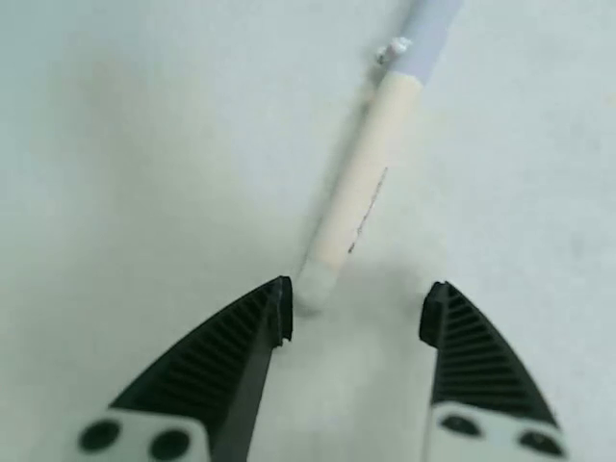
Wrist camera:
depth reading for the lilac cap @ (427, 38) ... 13.9 centimetres.
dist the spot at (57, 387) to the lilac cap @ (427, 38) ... 17.9 centimetres.
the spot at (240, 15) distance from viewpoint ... 15.2 centimetres.
